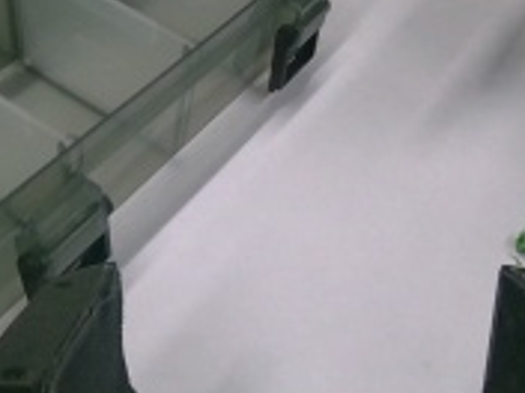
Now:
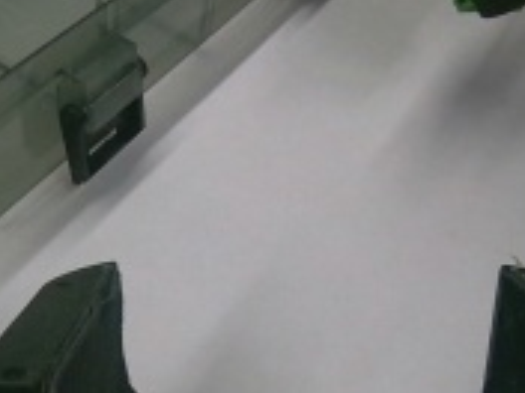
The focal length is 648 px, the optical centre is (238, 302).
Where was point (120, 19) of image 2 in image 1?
[85, 158]
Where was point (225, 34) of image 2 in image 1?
[201, 138]
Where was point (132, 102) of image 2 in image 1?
[96, 240]
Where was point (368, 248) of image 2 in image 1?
[343, 383]
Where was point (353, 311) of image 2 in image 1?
out of view
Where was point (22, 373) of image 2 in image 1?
on the gripper
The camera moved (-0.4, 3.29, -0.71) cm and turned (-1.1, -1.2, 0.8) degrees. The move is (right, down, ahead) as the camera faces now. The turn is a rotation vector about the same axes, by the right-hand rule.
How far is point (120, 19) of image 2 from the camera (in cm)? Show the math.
Same point in image 1: (85, 158)
Lens distortion: small
Without the rotation = (85, 158) rotated by (1.1, 1.2, -0.8) degrees = (97, 148)
Parallax in y = 148 - 19 = 129 px
Pixels from centre = 148 - 302 = -154 px
Depth = (focal length * move down - pixels from centre * move ahead) / parallax = (648 * 3.29 - (-154) * (-0.71)) / 129 = (2131.92 - 109.34) / 129 = 2022.58 / 129 = 15.7 cm
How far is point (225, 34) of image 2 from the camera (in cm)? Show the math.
Same point in image 1: (201, 138)
Lens distortion: small
Without the rotation = (201, 138) rotated by (1.1, 1.2, -0.8) degrees = (212, 125)
Parallax in y = 125 - 34 = 91 px
Pixels from centre = 125 - 302 = -177 px
Depth = (focal length * move down - pixels from centre * move ahead) / parallax = (648 * 3.29 - (-177) * (-0.71)) / 91 = (2131.92 - 125.67) / 91 = 2006.25 / 91 = 22.0 cm
